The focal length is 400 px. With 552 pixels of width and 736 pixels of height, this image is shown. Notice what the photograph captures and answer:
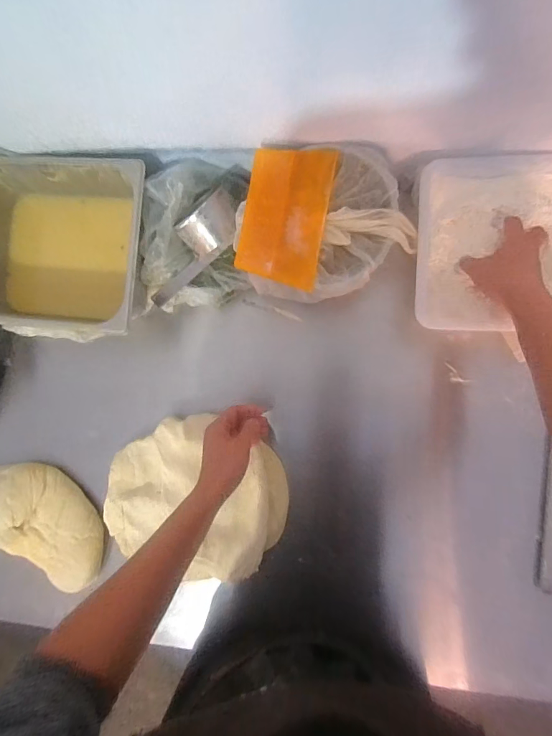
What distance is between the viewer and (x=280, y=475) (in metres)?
0.660

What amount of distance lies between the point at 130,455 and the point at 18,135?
1.765 ft

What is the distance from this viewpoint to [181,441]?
2.179 ft

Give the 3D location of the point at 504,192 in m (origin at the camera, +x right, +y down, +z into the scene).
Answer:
(0.324, -0.249, 0.569)

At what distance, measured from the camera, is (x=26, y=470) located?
2.364 feet

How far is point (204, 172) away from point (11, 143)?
11.80 inches

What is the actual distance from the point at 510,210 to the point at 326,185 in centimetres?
26.8

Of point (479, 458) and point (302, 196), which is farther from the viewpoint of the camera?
point (479, 458)

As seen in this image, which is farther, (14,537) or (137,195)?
(14,537)

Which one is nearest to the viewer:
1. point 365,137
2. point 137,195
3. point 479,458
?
point 365,137

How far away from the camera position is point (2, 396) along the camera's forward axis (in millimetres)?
782

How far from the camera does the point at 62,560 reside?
0.699 metres

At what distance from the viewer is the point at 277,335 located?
3.749 feet

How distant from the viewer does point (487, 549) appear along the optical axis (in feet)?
2.247

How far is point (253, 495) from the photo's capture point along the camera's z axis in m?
0.648

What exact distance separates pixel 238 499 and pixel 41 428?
0.444 meters

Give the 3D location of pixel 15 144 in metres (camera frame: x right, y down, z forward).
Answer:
(-0.406, -0.349, 0.625)

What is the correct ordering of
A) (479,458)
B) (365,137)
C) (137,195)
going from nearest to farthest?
(365,137)
(137,195)
(479,458)

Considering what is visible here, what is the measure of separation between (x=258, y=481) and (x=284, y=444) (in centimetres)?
54.1

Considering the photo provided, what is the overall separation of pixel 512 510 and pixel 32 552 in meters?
0.841

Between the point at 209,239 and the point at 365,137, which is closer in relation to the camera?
the point at 365,137

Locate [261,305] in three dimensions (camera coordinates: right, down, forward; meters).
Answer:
(-0.025, -0.110, 0.704)

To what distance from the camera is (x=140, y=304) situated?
2.291 ft
